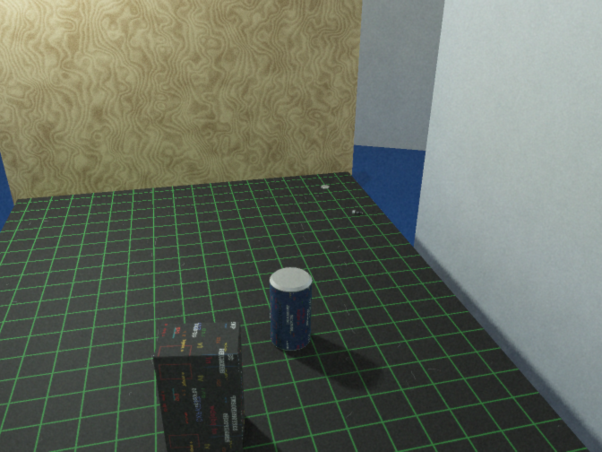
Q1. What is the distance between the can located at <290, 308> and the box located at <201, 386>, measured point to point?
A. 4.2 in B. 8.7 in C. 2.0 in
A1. B. 8.7 in

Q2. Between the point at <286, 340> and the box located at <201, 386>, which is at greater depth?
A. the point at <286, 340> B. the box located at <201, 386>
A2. A. the point at <286, 340>

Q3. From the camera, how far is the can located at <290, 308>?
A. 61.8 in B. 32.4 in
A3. B. 32.4 in

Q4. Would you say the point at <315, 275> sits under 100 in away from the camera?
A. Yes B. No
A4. A. Yes

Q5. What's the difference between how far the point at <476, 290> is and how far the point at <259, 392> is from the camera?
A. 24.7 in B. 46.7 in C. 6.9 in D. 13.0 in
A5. A. 24.7 in

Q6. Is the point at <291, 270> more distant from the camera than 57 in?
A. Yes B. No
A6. B. No

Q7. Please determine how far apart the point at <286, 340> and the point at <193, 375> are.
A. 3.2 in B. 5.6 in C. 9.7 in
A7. C. 9.7 in

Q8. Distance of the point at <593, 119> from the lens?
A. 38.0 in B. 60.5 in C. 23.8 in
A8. A. 38.0 in

